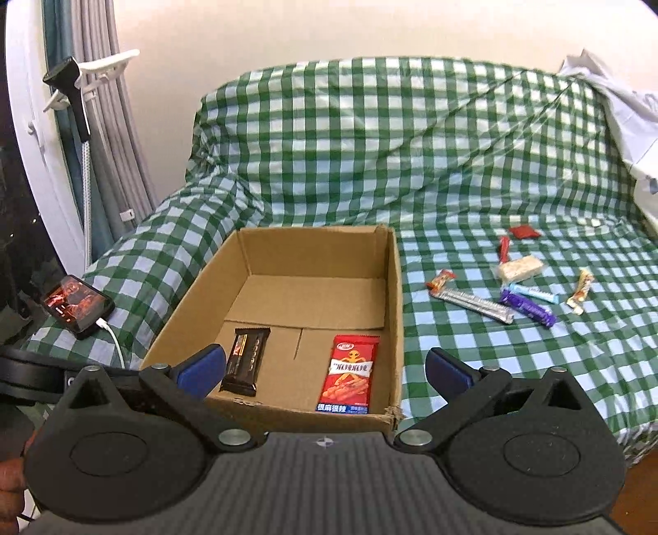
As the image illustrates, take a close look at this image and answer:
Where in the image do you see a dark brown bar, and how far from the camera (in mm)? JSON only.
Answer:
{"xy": [246, 360], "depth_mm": 405}

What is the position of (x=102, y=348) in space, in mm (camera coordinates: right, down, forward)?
(-285, 94, 310)

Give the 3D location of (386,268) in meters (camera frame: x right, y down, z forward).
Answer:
(0.109, -0.013, 0.542)

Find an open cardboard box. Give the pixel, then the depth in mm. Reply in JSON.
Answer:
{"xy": [395, 288], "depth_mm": 389}

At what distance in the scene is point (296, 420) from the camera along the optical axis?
0.834 ft

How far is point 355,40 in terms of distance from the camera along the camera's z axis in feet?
2.290

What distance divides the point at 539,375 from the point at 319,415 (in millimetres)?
343

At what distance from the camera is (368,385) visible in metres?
0.363

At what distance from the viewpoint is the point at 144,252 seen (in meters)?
0.462

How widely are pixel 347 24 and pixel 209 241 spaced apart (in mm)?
727

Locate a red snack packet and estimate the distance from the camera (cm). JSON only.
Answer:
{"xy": [352, 373], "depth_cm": 38.2}

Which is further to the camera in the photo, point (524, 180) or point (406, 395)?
point (524, 180)

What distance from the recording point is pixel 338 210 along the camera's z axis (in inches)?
30.13

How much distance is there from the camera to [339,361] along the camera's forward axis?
403 mm

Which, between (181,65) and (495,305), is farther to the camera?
(181,65)

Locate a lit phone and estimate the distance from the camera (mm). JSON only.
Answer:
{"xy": [77, 307], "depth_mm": 328}

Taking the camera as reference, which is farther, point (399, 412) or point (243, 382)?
point (243, 382)

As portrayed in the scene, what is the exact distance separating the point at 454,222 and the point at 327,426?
63.7 cm

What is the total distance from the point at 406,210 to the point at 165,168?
2.899 feet

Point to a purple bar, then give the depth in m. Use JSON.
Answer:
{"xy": [527, 309], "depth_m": 0.455}

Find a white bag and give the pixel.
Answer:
(629, 115)

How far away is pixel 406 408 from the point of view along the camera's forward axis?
367 mm

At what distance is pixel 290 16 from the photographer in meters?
0.669
